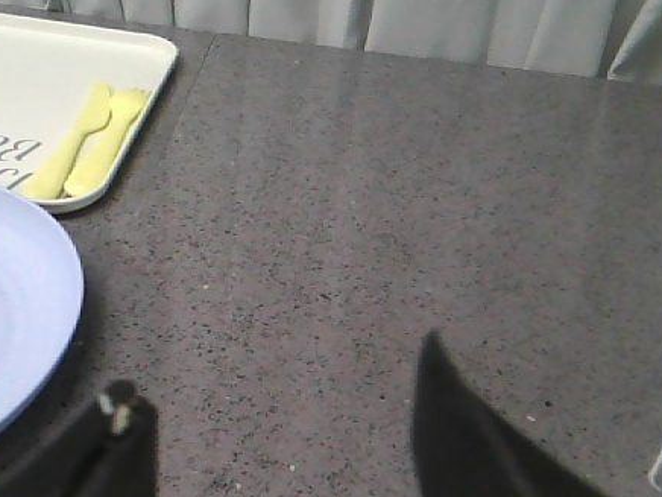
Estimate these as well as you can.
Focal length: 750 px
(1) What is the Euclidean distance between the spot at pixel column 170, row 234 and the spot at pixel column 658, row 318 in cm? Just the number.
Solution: 28.9
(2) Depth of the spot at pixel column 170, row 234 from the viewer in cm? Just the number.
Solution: 45.0
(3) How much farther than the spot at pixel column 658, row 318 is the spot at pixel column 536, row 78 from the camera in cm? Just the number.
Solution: 25.1
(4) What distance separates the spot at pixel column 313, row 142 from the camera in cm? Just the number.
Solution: 56.2
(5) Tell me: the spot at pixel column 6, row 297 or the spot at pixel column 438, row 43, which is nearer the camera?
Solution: spot at pixel column 6, row 297
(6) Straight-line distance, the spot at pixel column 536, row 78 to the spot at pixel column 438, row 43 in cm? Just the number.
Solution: 9.5
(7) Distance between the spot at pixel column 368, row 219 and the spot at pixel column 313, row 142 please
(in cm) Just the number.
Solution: 10.1
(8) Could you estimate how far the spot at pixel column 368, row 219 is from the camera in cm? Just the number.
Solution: 49.1
